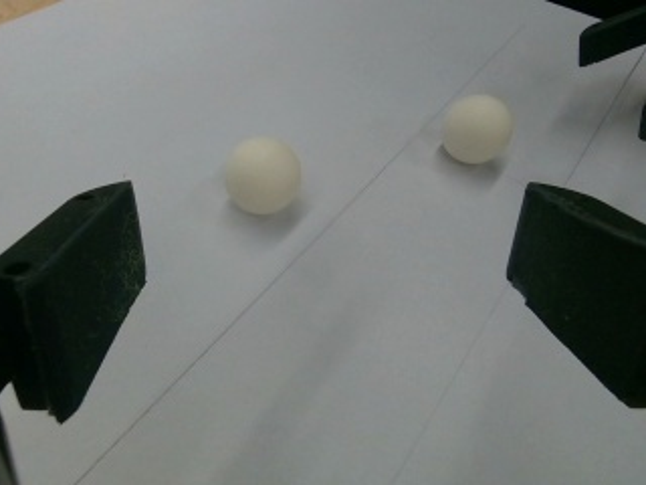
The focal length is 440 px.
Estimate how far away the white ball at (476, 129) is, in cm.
23.9
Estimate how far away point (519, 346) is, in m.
0.20
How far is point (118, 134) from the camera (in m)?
0.27
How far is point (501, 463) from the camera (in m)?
0.17
